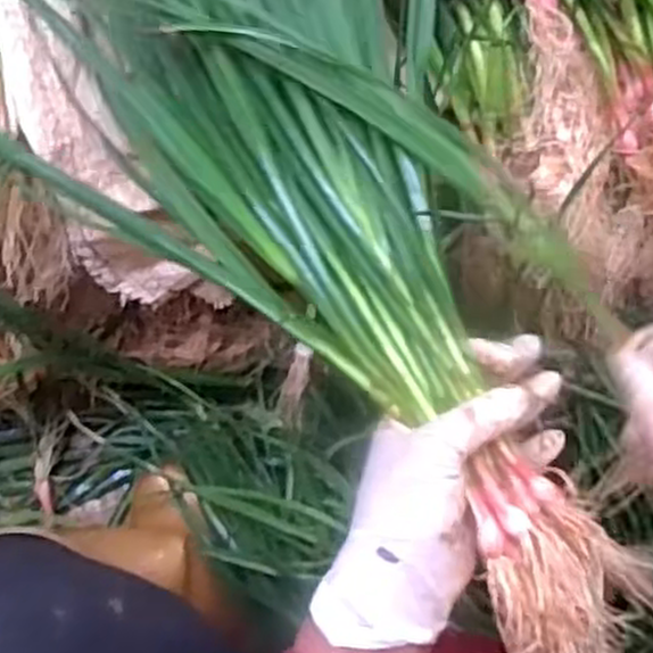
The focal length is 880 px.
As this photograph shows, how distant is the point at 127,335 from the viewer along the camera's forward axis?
29.33 inches

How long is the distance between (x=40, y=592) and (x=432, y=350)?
0.20m

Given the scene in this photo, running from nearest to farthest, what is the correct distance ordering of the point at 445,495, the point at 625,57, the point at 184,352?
the point at 445,495
the point at 625,57
the point at 184,352

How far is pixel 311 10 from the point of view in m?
0.50

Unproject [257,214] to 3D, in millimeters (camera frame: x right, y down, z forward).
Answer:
(-37, -61, 479)

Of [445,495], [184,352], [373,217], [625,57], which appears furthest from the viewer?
[184,352]

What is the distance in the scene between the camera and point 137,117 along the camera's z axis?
0.56 m

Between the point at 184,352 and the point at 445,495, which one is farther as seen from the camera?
the point at 184,352

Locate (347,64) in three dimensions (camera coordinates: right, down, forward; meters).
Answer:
(0.011, -0.145, 0.476)

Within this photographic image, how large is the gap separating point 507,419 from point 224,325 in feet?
1.14

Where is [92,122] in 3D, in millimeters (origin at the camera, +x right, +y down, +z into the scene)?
(-149, -131, 566)

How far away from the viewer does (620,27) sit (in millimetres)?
525

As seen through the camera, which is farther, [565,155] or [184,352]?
[184,352]

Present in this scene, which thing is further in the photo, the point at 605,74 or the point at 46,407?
the point at 46,407

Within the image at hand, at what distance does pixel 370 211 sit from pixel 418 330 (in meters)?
0.07

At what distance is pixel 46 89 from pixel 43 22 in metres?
0.04

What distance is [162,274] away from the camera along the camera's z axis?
0.61 m

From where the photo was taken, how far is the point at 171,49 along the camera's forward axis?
51.3 centimetres

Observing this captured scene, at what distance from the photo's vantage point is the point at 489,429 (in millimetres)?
426

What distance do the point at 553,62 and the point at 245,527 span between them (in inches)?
16.58

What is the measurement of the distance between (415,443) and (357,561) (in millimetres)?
57

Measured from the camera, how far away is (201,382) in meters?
0.75

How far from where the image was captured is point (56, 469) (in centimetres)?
81.5
